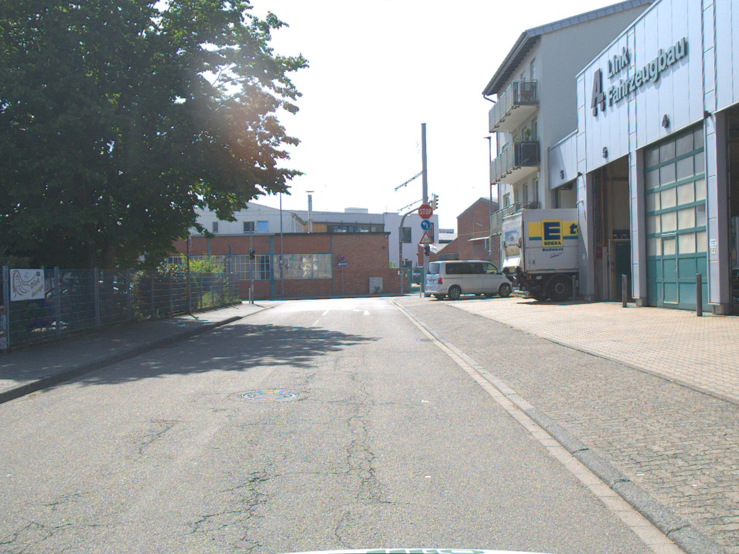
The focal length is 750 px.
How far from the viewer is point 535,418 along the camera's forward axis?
792 cm

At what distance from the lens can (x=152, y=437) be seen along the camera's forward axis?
7.24 m

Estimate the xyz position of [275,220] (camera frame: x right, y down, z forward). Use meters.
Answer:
(-9.87, -5.62, 78.34)

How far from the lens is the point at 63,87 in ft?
58.9

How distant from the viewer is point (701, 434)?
6407 mm

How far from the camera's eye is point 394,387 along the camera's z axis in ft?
32.9

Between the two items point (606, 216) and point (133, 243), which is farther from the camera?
point (606, 216)

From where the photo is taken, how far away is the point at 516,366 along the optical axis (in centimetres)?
1173

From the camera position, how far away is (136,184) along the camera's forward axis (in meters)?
20.3

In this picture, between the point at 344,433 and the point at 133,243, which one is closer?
the point at 344,433

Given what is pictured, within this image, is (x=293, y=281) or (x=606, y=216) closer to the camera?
(x=606, y=216)

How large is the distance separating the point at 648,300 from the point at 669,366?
45.9 feet

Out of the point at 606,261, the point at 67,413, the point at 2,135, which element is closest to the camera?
the point at 67,413

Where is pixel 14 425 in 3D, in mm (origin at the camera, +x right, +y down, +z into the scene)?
(-3875, 1543, 8230)

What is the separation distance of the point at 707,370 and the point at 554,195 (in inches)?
1004

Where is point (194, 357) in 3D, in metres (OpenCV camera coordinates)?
(-3.44, 1.50, 14.76)

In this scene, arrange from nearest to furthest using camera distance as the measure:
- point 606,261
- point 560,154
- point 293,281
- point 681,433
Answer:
point 681,433
point 606,261
point 560,154
point 293,281

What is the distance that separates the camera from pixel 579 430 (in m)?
7.08

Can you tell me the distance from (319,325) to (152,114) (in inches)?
314

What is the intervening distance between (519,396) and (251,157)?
1524 cm

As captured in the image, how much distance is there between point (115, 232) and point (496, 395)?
13812 millimetres

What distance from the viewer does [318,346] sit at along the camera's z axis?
1597 cm

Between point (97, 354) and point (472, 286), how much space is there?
86.6ft
